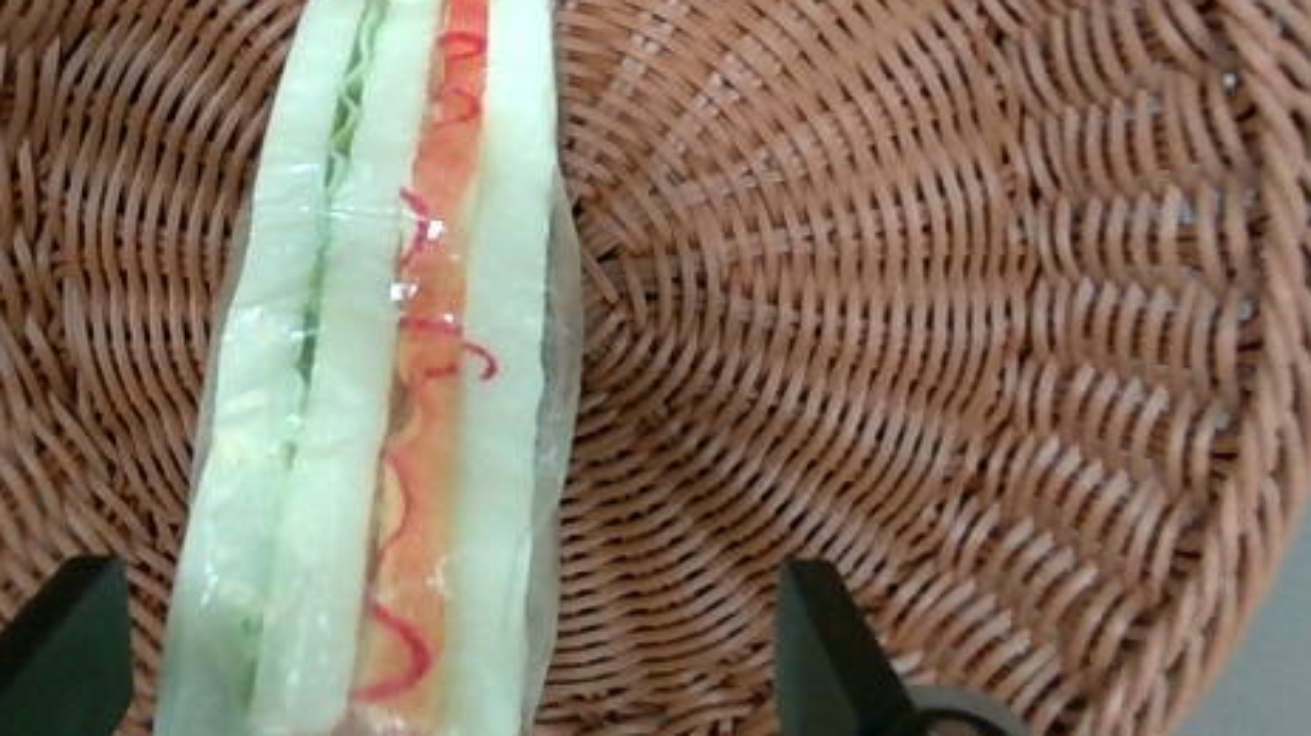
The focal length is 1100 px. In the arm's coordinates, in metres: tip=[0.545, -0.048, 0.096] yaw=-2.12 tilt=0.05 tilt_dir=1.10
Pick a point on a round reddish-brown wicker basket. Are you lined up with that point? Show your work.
Round reddish-brown wicker basket: at (989, 41)
Where the gripper would land: (461, 575)
Error right in the image ~ 0.102 m
Error up in the image ~ 0.077 m
Image right, in the arm's axes = (cos(yaw), sin(yaw)) = (cos(-2.12), sin(-2.12)) = (-0.522, -0.853)
Image up, in the arm's axes = (-sin(yaw), cos(yaw)) = (0.853, -0.522)
Move = error right * image right + error up * image up = 0.102 * (-0.522, -0.853) + 0.077 * (0.853, -0.522) = (0.012, -0.127) m
Target = tip + move = (0.545, -0.048) + (0.012, -0.127) = (0.557, -0.175) m
Length of the move = sqrt(0.012**2 + (-0.127)**2) = 0.128 m
Lined up (within 0.02 m)? 0.128 >= 0.02, so no
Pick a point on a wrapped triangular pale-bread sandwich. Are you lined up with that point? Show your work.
Wrapped triangular pale-bread sandwich: at (392, 437)
Where the gripper would land: (461, 575)
Error right in the image ~ -0.010 m
Error up in the image ~ 0.022 m
Image right, in the arm's axes = (cos(yaw), sin(yaw)) = (cos(-2.12), sin(-2.12)) = (-0.522, -0.853)
Image up, in the arm's axes = (-sin(yaw), cos(yaw)) = (0.853, -0.522)
Move = error right * image right + error up * image up = -0.010 * (-0.522, -0.853) + 0.022 * (0.853, -0.522) = (0.024, -0.003) m
Target = tip + move = (0.545, -0.048) + (0.024, -0.003) = (0.569, -0.051) m
Length of the move = sqrt(0.024**2 + (-0.003)**2) = 0.024 m
Lined up (within 0.02 m)? 0.024 >= 0.02, so no
